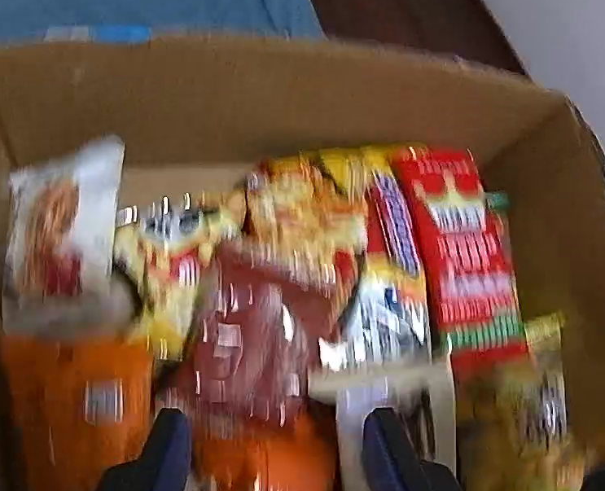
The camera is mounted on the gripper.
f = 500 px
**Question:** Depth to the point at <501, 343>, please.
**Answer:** 229 mm.

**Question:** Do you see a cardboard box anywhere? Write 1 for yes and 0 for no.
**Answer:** 1

